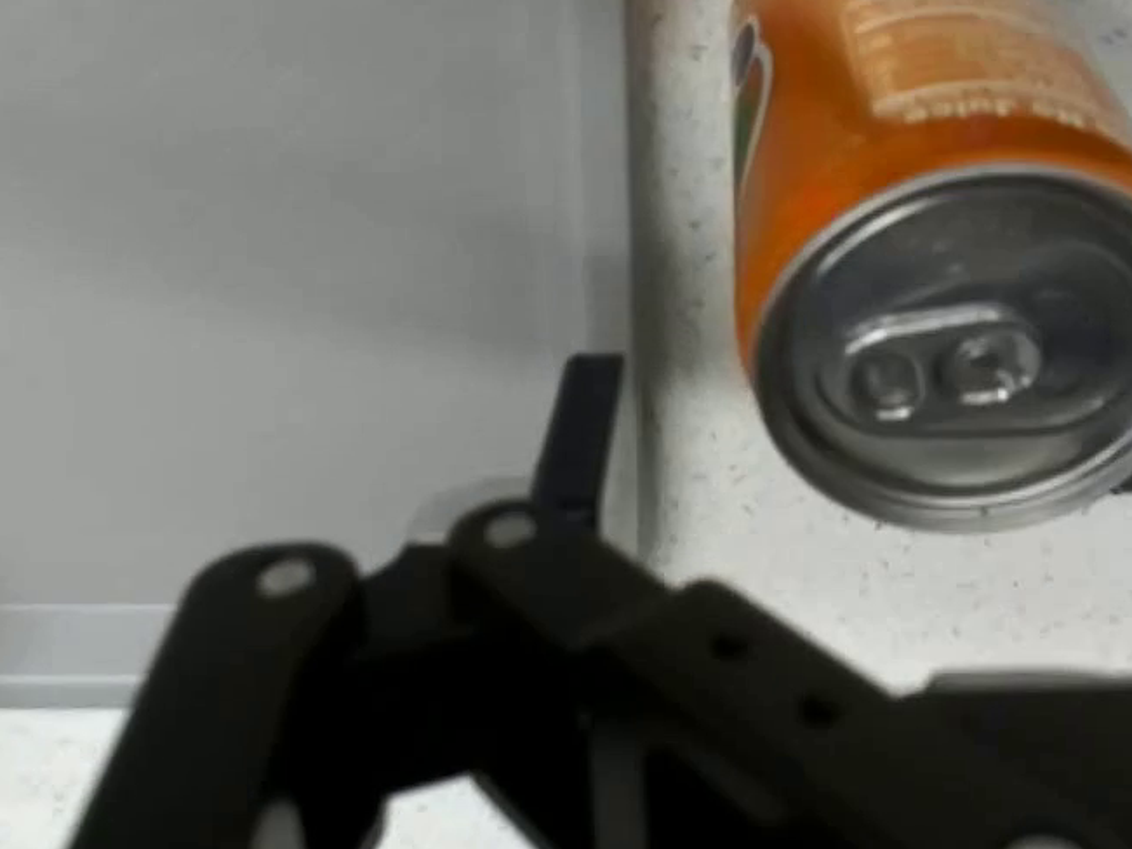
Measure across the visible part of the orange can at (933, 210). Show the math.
Physical size ≈ 5.2 cm
Opposite edges: (738, 331), (1116, 99)
Size in pixels = √((1116 − 738)² + (331 − 99)²) = 444 px
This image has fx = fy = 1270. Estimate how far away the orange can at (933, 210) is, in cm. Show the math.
Depth = focal length × physical size ÷ size in pixels = 1270 × 5.2 ÷ 444 = 14.9 cm
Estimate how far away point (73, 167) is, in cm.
24.3
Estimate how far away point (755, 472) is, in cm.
29.3
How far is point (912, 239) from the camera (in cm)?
13.8
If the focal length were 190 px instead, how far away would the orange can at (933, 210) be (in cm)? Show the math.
Depth = focal length × physical size ÷ size in pixels = 190 × 5.2 ÷ 444 = 2.2 cm
